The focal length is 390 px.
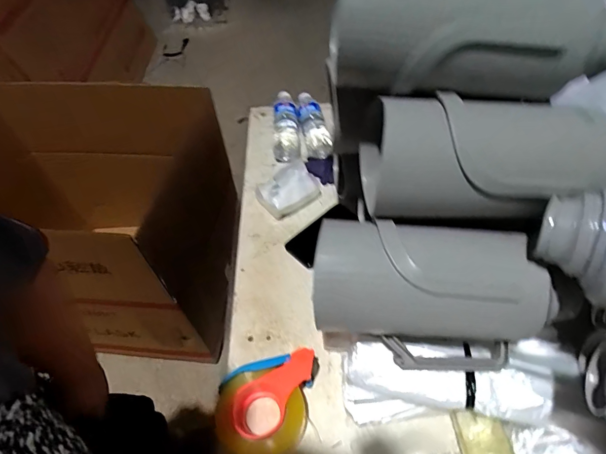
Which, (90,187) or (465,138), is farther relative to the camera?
(90,187)

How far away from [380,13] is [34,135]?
1284mm

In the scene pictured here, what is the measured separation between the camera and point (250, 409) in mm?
622

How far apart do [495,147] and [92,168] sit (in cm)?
134.8

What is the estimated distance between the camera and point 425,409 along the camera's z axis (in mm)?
586

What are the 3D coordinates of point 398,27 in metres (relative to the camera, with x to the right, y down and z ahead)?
(0.110, -0.229, 0.446)

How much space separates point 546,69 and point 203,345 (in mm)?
1083

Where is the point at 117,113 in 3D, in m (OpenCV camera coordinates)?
(-0.555, -0.340, 1.158)

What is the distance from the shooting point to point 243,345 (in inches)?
27.11

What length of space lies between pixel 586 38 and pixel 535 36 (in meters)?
0.055

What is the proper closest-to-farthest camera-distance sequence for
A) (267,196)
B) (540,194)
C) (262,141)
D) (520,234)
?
(540,194) → (520,234) → (267,196) → (262,141)

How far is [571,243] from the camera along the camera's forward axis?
0.441m

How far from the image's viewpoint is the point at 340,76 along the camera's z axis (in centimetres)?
52.6

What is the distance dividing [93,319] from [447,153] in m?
1.028

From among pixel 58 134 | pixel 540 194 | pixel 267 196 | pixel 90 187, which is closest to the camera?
pixel 540 194

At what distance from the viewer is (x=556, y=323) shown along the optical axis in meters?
0.627

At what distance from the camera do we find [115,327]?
1.131 m

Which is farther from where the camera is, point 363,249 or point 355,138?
point 355,138

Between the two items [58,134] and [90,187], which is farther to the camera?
[90,187]

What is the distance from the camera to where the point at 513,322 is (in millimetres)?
514

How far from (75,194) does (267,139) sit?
0.904 meters

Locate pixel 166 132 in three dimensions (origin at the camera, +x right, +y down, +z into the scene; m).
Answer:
(-0.426, -0.295, 1.209)

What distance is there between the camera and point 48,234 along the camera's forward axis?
0.756 meters
